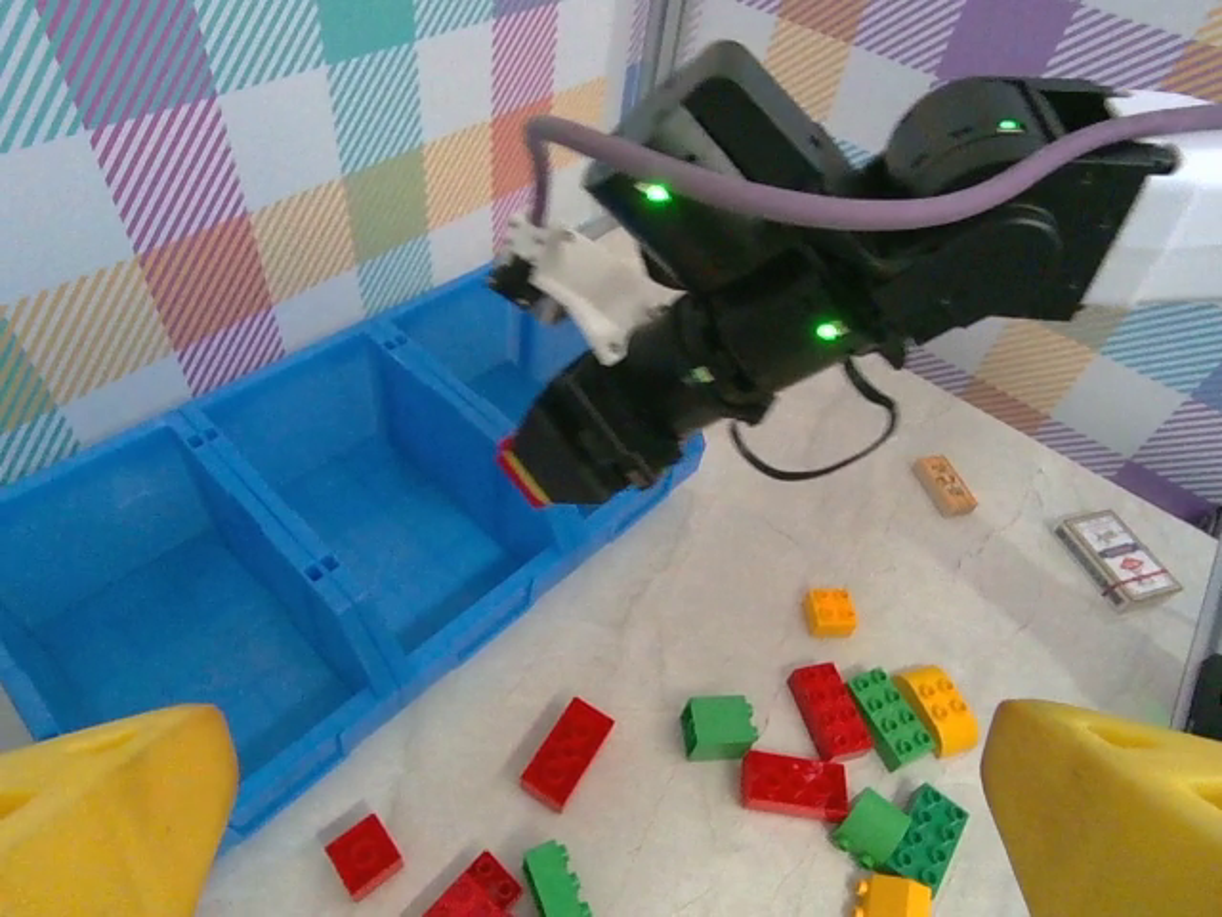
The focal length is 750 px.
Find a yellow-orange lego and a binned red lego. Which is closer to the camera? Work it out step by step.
Yellow-orange lego: at (927, 688), depth ≈ 53.3 cm
Binned red lego: at (579, 734), depth ≈ 47.7 cm
Compare the depths: 47.7 < 53.3
Closer: binned red lego
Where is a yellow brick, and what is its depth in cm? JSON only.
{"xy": [881, 889], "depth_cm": 44.1}
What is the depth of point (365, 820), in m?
0.43
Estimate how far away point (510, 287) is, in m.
0.34
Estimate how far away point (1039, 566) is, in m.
0.65
